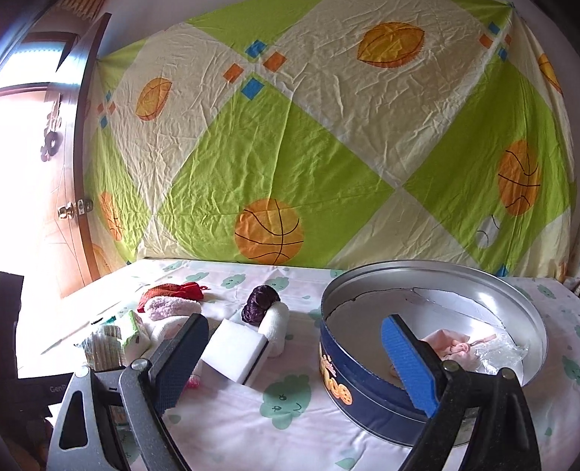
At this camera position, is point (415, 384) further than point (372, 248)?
No

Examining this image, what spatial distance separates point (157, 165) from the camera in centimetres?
48.6

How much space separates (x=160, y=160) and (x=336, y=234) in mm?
445

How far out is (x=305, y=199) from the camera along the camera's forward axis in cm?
41.7

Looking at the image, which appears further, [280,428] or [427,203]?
[427,203]

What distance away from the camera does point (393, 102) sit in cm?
32.7

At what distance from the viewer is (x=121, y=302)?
349 millimetres

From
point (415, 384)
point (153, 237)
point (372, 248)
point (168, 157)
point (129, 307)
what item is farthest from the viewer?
point (153, 237)

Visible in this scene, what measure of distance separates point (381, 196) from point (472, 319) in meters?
0.259

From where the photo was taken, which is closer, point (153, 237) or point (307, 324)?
point (307, 324)

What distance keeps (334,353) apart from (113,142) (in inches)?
30.95

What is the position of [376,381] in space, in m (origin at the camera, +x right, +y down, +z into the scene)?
(0.056, 0.093, 0.120)

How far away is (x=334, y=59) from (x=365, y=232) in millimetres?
340

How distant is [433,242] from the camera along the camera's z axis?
39.4 cm

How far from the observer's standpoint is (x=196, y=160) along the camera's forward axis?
454 mm

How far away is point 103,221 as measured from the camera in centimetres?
64.0

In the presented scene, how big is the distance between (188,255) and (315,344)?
0.430 metres

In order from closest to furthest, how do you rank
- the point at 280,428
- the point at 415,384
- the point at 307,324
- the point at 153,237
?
the point at 415,384 < the point at 280,428 < the point at 307,324 < the point at 153,237

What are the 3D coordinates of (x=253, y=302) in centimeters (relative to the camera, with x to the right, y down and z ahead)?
(-4.7, 8.4, 28.3)

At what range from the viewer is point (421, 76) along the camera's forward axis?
0.966ft

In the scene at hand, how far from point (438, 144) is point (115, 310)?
2.155ft

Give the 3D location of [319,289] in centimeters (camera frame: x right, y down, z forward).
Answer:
(5.1, 9.5, 39.5)

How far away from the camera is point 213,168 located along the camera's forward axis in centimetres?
44.8
